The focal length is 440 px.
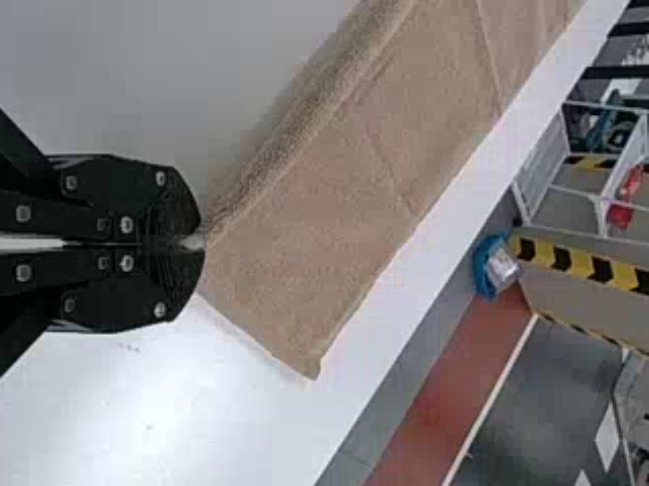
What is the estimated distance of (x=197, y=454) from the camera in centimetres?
35.2

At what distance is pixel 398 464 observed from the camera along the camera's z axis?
219.0cm

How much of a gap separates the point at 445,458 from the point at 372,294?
2.526m

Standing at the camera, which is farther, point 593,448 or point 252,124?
point 593,448

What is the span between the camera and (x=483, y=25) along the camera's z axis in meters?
0.441

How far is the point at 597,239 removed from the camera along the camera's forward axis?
206.4 cm

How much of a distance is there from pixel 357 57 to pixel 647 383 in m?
6.956

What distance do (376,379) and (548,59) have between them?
1.558ft

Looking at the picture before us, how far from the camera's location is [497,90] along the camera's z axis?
0.491 m

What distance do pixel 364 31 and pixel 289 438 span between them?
1.204 ft

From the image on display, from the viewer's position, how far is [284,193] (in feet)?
1.118

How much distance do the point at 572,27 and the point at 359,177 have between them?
1.477ft

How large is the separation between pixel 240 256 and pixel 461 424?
2636 mm

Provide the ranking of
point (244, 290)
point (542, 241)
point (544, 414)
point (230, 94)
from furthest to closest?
point (544, 414)
point (542, 241)
point (244, 290)
point (230, 94)

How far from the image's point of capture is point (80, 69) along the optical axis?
0.247 metres

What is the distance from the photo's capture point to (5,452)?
0.866ft

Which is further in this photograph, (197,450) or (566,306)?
(566,306)

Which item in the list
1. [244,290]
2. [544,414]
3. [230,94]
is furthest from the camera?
[544,414]

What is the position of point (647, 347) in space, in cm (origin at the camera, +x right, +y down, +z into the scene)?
(174.5, 56.5, 225.4)

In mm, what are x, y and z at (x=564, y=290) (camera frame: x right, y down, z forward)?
(1313, 261, 2319)

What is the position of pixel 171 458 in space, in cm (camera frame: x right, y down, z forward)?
(-11.5, 16.3, 33.7)

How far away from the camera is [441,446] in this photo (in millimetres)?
2467

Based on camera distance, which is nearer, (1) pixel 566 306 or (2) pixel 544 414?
(1) pixel 566 306
